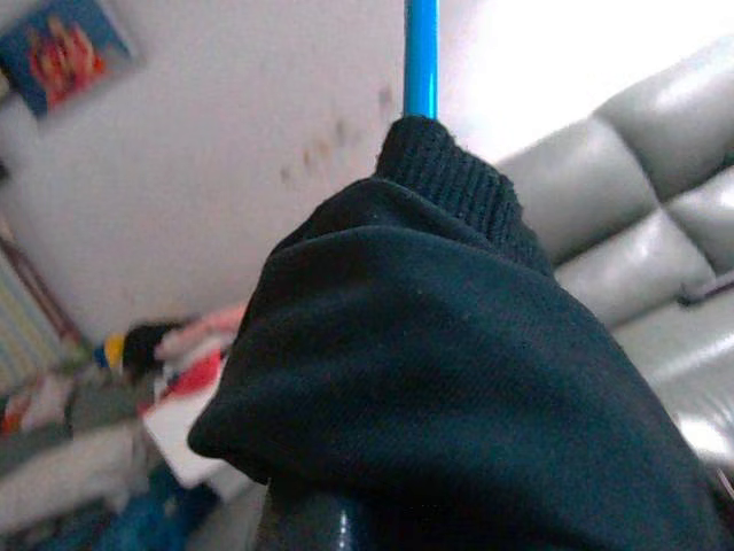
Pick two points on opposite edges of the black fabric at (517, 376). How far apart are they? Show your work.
Real size ~ 7.9 cm
Opposite edges: (266, 265), (691, 453)
Apparent size = sqrt((691 - 266)**2 + (453 - 265)**2) = 465 px
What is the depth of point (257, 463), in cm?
7.1
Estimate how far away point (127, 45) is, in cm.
118.2
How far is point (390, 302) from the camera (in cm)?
6.4
